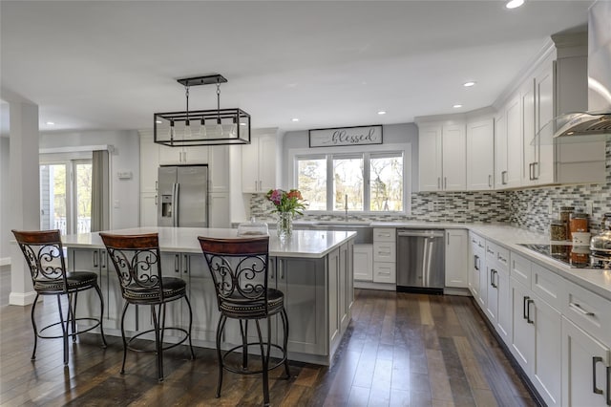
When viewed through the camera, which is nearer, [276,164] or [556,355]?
[556,355]

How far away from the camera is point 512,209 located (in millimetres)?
4781

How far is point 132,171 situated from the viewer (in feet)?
19.5

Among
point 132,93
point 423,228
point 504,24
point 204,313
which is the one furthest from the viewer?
point 423,228

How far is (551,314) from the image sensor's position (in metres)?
1.89

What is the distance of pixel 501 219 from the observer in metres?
4.94

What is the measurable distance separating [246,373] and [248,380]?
0.53 metres

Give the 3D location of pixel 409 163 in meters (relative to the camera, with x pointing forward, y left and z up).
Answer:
(5.43, -1.65, 0.63)

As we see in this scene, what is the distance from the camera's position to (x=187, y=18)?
227cm

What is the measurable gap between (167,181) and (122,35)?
3.46 meters

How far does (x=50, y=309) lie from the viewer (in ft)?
12.7

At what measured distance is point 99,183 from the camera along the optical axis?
6.05 meters

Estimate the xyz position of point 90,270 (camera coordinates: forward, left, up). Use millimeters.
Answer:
(3182, 2013, -629)

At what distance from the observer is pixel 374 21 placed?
7.62ft

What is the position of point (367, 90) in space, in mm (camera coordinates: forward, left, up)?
(3727, -674, 1239)

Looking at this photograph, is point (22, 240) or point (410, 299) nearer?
point (22, 240)

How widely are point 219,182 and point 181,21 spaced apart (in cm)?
342

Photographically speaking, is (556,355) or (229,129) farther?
(229,129)

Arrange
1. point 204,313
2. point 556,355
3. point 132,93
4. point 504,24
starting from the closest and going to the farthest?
point 556,355
point 504,24
point 204,313
point 132,93

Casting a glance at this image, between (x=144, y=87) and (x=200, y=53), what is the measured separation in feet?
3.90

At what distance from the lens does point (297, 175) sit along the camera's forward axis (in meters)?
6.04

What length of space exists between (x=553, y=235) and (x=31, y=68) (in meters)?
4.91

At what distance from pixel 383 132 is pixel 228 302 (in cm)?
419
